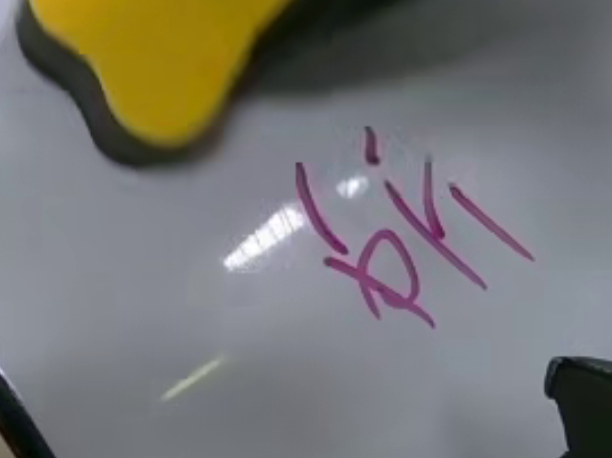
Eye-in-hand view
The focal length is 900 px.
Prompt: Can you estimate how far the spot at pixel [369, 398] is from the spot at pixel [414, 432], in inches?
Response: 0.4 in

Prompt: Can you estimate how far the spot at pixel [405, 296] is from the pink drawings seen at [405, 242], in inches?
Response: 0.4 in

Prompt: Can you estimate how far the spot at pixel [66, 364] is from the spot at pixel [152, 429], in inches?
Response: 0.7 in

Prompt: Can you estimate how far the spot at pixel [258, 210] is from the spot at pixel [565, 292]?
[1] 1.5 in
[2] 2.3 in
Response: 2

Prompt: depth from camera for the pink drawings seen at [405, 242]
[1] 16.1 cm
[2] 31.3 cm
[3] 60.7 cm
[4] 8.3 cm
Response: 1

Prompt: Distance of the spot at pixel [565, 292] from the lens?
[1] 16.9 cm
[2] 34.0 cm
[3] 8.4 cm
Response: 1

